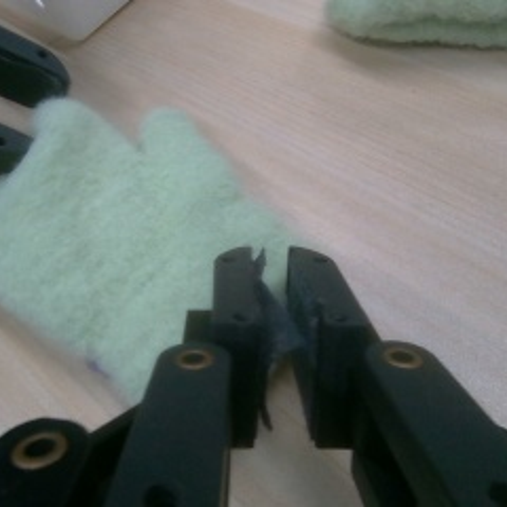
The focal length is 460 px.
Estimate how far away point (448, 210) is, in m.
0.126
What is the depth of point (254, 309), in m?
0.077
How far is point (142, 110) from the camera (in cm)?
17.9
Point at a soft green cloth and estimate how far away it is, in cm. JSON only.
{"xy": [89, 237], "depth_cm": 12.3}
